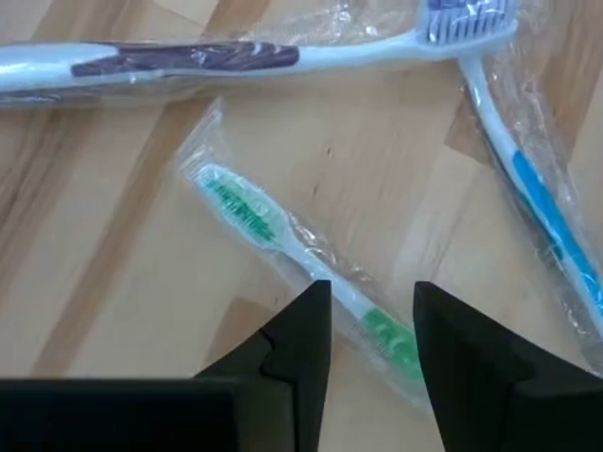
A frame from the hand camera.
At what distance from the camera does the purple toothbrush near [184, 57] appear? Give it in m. About 0.12 m.
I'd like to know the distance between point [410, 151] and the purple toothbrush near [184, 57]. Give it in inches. 3 in
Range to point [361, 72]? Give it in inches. It's roughly 5 in from the lens.
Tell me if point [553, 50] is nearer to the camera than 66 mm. No.
